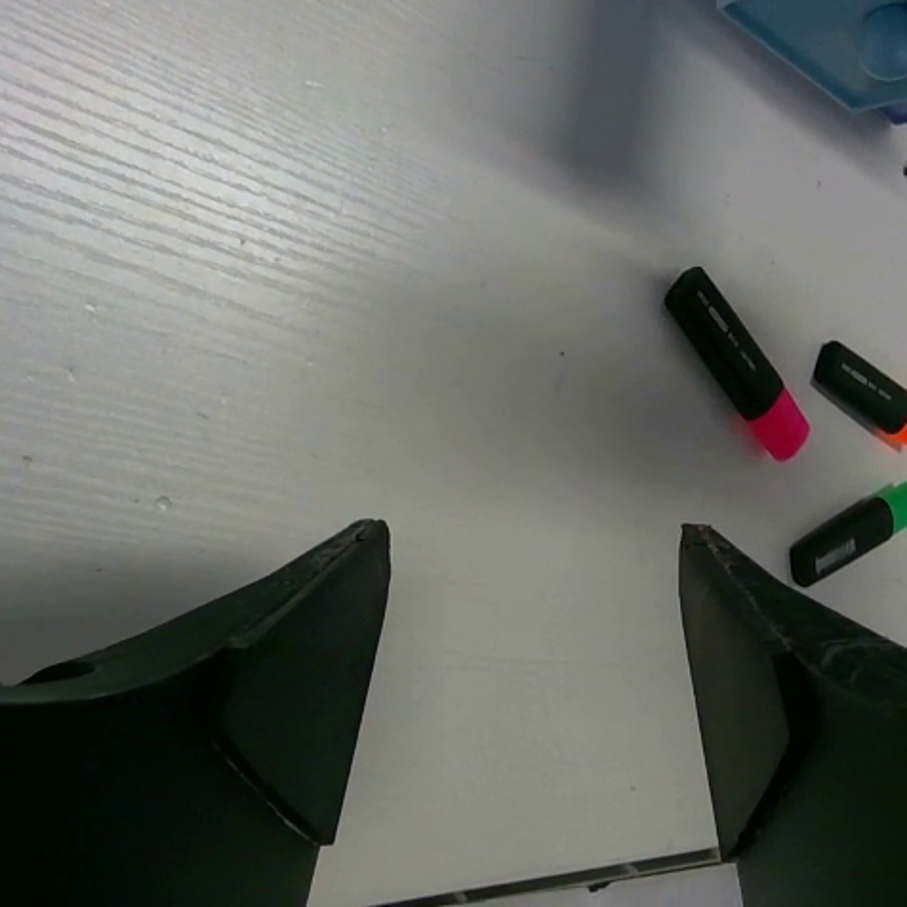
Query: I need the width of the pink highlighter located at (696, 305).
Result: The pink highlighter located at (696, 305) measures 2.3 cm across.
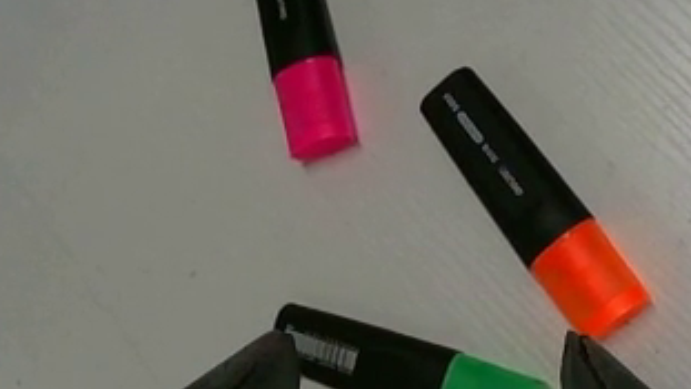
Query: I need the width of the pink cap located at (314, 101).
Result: The pink cap located at (314, 101) measures 2.5 cm across.
